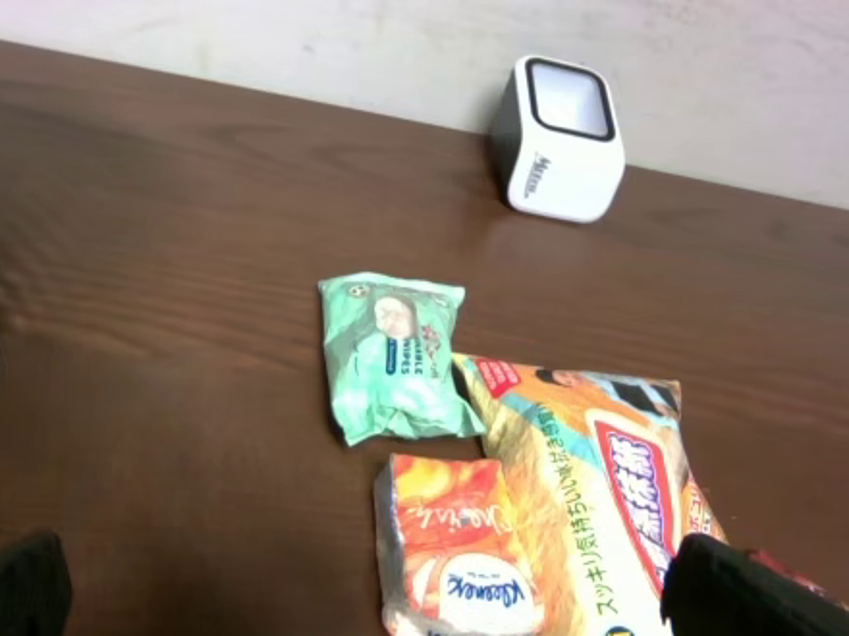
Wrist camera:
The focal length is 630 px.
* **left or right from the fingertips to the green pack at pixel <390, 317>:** right
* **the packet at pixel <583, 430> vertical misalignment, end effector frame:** down by 7 centimeters
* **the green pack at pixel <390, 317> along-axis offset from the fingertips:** 22 centimeters
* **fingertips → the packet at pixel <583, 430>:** 19 centimeters
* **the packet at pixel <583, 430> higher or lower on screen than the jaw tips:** higher
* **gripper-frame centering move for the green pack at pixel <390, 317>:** right by 1 centimeter / down by 5 centimeters
